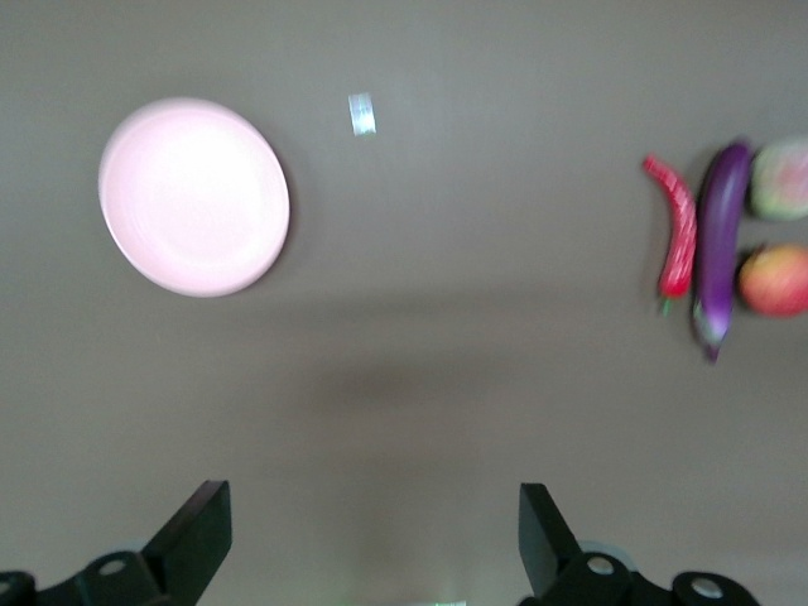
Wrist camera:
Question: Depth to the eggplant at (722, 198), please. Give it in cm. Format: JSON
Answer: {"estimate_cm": 51.6}

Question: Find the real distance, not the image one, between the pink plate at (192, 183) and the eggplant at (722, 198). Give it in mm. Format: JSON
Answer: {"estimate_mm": 568}

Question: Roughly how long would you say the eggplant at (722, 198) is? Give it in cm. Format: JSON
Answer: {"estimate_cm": 22.4}

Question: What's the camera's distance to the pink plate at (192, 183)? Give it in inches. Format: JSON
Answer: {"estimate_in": 20.7}

